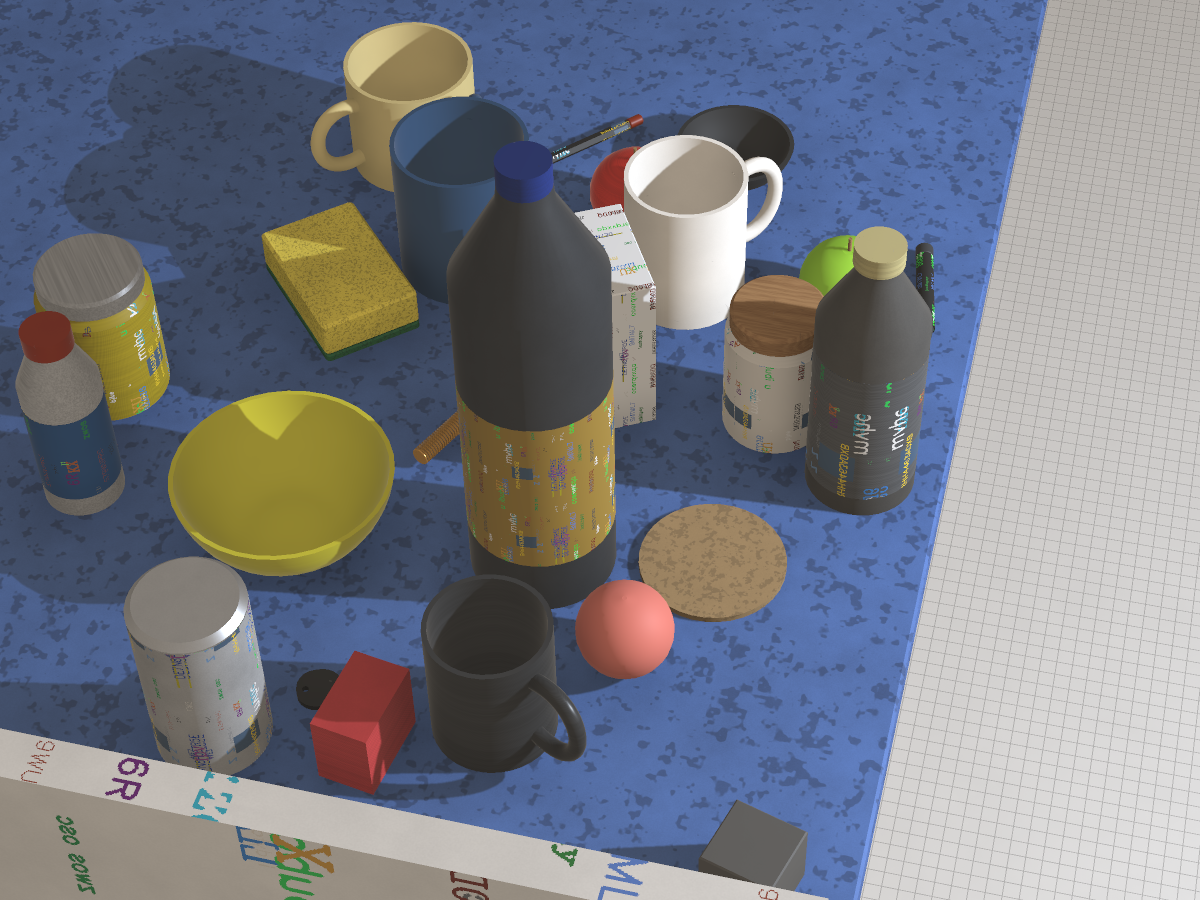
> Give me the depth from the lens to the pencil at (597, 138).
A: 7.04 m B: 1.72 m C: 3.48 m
B
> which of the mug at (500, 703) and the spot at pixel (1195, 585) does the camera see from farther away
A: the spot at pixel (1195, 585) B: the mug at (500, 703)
A
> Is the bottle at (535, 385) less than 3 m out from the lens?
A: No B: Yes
B
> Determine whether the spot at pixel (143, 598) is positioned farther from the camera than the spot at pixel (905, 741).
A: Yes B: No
B
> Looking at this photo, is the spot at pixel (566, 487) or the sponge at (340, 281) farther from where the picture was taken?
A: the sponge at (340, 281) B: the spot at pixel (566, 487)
A
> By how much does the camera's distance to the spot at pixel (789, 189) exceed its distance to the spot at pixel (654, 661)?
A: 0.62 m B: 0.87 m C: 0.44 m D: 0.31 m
D
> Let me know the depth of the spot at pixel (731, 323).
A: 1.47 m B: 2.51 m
A
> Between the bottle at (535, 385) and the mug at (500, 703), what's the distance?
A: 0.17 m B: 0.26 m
A
